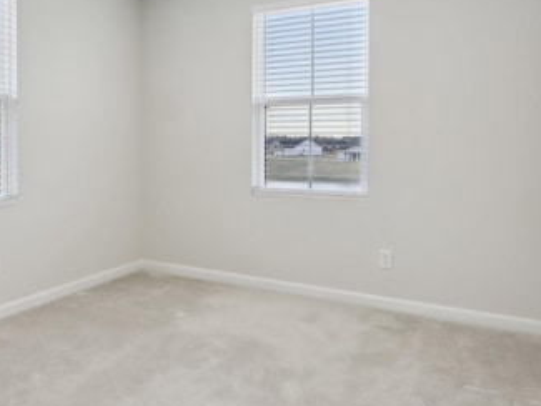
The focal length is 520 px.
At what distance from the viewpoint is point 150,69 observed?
455cm

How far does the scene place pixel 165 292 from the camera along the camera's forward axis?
4132mm

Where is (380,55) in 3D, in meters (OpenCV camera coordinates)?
(0.76, -1.05, 3.75)

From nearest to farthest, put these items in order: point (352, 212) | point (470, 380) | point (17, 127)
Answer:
1. point (470, 380)
2. point (17, 127)
3. point (352, 212)

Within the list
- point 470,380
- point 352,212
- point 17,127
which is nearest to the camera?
point 470,380

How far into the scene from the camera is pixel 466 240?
12.0 feet

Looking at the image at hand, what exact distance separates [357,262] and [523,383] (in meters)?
1.37

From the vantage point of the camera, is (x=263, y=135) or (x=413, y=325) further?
(x=263, y=135)

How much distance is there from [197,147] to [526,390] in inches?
112

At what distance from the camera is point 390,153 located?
3.80 m

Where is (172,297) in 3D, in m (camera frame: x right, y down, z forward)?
(-0.77, 0.72, 4.01)

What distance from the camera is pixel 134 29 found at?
175 inches

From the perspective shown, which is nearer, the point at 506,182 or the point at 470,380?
the point at 470,380

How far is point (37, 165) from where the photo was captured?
3.58 m

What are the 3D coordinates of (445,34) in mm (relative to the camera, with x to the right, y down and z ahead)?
(1135, -1125, 3563)

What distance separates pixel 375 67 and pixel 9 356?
118 inches

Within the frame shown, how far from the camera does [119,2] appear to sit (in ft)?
13.9

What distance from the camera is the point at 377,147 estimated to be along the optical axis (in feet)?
12.6

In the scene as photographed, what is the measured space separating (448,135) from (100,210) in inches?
106

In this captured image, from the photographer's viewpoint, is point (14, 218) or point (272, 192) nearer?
point (14, 218)

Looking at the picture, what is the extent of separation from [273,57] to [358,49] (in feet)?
2.22

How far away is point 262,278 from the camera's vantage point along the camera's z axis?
4.33m

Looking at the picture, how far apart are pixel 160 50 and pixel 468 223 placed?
2.82 metres
